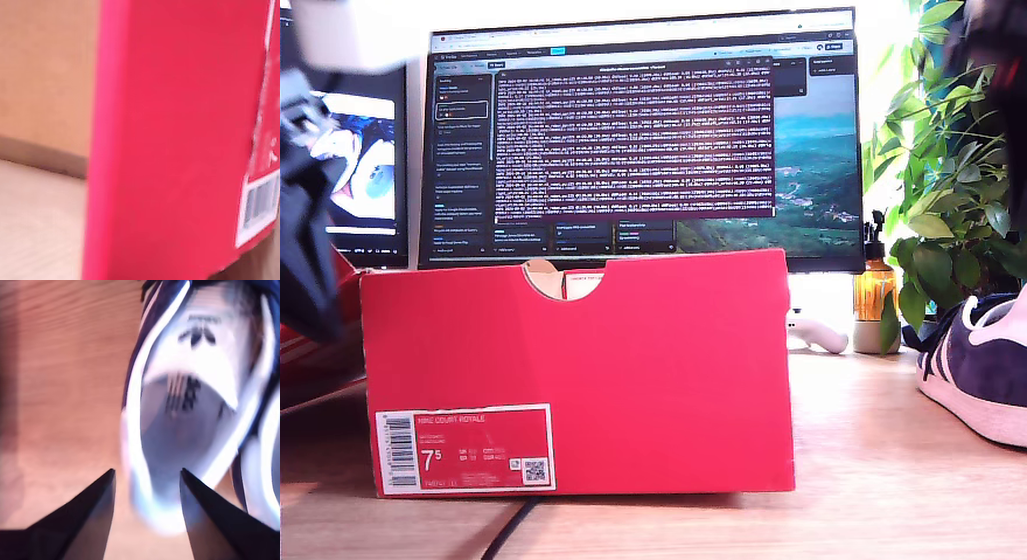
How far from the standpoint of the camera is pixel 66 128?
9.10 inches

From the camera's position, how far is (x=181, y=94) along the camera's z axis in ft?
0.355

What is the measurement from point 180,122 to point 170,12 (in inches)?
0.87

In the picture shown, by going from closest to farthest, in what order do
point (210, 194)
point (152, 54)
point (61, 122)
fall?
point (152, 54)
point (210, 194)
point (61, 122)

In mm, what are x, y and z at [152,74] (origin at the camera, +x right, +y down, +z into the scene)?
(2, -12, 99)

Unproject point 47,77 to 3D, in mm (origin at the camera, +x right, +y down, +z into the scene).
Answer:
(-41, -27, 234)

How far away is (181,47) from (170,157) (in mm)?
22

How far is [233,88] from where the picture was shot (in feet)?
0.424

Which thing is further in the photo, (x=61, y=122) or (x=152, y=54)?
(x=61, y=122)

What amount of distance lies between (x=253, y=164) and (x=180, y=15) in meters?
0.062

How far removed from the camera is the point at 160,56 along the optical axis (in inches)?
3.95

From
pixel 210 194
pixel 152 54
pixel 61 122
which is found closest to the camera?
pixel 152 54

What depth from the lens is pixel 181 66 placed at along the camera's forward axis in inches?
4.20

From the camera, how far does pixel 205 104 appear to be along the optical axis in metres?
0.118

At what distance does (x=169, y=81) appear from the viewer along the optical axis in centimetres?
10.4

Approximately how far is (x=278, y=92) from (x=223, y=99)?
0.039 metres

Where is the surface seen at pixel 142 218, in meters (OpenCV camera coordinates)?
(0.000, 0.016, 0.101)

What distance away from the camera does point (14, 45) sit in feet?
0.797

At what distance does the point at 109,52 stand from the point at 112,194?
2.5 cm

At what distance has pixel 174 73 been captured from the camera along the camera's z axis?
105 mm
